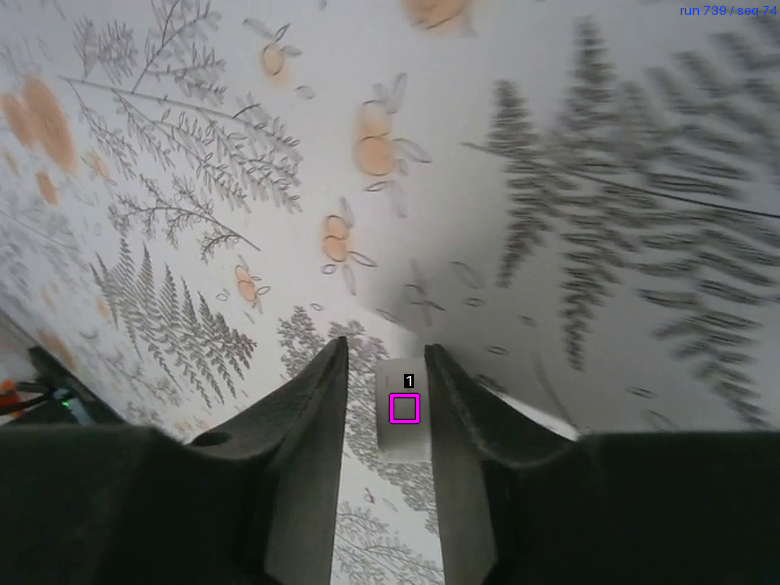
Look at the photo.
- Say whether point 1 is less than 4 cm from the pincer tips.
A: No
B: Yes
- B
